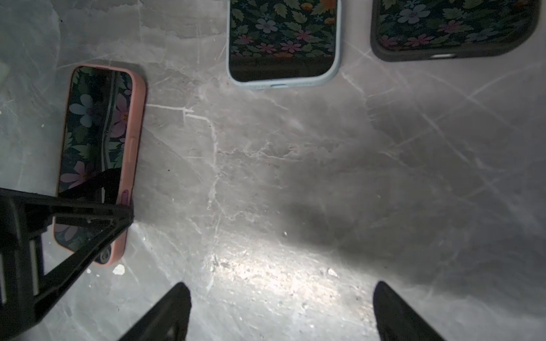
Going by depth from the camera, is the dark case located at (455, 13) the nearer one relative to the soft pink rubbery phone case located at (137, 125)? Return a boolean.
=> true
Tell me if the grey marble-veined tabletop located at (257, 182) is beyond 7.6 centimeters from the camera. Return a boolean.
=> true
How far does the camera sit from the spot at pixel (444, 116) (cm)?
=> 11.9 centimeters
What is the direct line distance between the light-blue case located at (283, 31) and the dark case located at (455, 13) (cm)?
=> 9.0 centimeters
